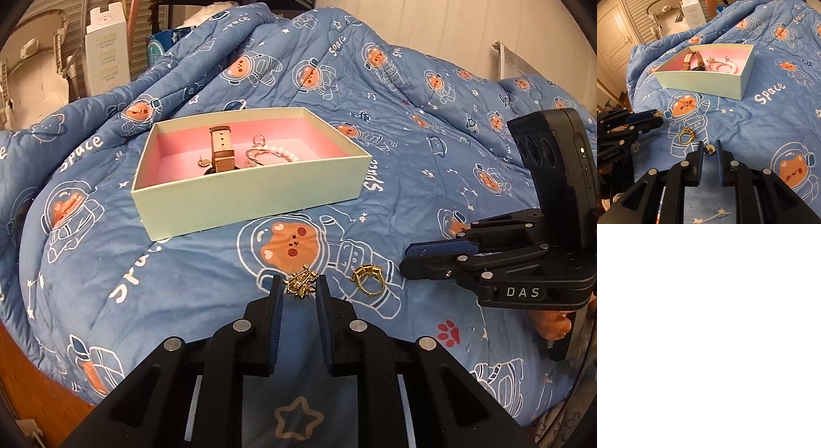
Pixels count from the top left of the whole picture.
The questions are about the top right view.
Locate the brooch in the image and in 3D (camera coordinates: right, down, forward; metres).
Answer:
(658,114), at (-0.084, 0.003, 0.160)

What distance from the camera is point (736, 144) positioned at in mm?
124

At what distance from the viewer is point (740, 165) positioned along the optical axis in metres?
0.073

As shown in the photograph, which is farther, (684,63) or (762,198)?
(684,63)

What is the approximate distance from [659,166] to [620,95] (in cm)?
263.1

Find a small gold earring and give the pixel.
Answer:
(710, 149)

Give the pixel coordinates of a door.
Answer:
[612, 34]

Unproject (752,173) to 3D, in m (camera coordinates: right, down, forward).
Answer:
(0.034, 0.048, 0.067)

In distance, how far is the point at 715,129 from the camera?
143 millimetres

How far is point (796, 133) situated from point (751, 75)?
0.145 metres

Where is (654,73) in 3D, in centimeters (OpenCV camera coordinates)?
(-12.8, -9.1, 21.5)

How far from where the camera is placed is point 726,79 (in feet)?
0.473

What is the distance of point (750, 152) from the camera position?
0.370 feet

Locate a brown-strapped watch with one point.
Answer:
(691, 60)

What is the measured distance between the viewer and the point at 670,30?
990 mm

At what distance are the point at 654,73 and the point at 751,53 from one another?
21.8 cm

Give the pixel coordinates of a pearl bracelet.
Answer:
(727, 66)

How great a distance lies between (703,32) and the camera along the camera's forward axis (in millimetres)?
334

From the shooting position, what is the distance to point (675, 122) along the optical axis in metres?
0.167

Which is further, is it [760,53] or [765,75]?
[760,53]

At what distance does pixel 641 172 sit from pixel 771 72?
0.312 metres

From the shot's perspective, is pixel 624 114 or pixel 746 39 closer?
pixel 624 114
